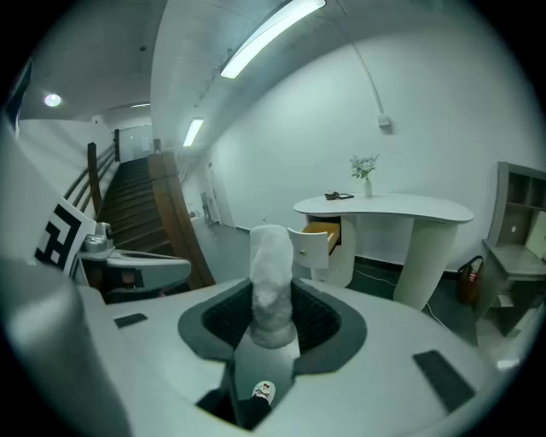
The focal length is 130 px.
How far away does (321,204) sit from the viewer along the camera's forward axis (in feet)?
3.026

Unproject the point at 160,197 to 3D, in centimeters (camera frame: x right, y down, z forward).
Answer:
(-64.9, -11.0, 60.1)

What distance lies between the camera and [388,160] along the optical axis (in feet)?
2.567

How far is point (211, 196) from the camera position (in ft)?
12.161

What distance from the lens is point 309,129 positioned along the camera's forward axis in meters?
1.163

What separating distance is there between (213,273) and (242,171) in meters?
1.718

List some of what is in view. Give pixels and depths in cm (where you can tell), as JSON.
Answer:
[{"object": "white curved desk", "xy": [401, 206]}, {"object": "small white cylinder", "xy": [271, 281], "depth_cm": 8.5}]

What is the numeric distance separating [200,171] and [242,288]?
4.722 metres

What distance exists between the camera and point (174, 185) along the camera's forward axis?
0.655 metres

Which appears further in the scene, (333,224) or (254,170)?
(254,170)

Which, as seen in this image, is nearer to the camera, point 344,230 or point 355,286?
point 344,230

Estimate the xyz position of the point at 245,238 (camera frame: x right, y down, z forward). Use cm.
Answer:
(-56.0, 43.5, 251.4)

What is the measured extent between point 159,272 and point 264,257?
0.402ft

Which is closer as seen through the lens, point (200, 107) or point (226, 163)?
point (200, 107)

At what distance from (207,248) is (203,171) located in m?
2.656

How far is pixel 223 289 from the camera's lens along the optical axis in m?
0.076

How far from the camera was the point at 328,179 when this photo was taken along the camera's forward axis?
3.979 ft

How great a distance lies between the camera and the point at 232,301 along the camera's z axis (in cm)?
7.1
